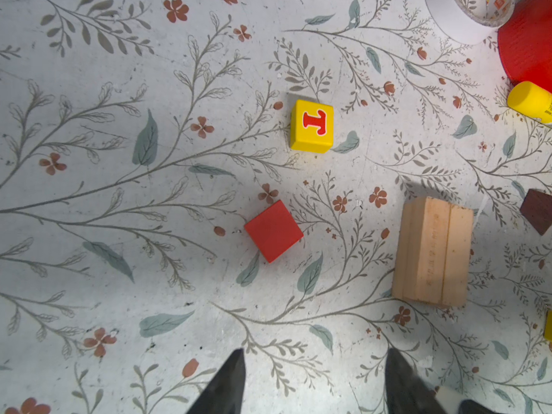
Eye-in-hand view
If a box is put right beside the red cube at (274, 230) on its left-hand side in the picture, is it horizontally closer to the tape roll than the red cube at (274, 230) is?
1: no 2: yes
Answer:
1
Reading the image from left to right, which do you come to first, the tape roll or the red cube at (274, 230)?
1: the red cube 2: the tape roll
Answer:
1
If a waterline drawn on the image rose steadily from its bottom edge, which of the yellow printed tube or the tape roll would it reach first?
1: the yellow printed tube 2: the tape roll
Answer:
1
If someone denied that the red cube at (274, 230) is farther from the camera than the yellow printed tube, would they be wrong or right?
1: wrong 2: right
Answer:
2
